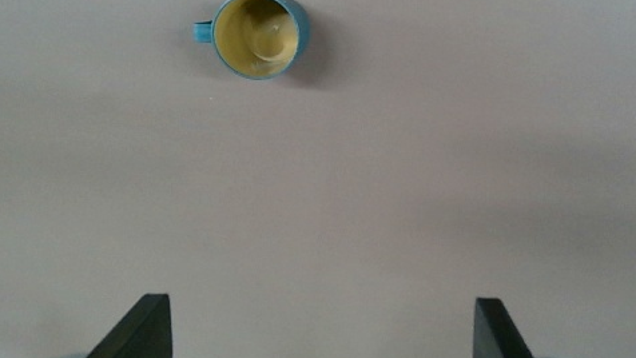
Prompt: What is the projected distance from the fingertips to the cup along the approach direction, in inches? Round it.
Response: 17 inches

Prompt: Does the cup lie left or right of the jaws?
Response: Left

Prompt: Which way is the handle at pixel 202,32 from the fingertips, left or right, and how far, in inches? Round it.
Response: Left 5 inches

Prompt: Is the handle at pixel 202,32 higher or lower than the gripper's aim point in the wrist camera, and by what distance, in inches? Round it.
Response: Up 4 inches

Prompt: Still short of the handle at pixel 202,32 after the jaws advance 28 inches straight ahead? Write 1 for yes and 0 for no.
Response: 0

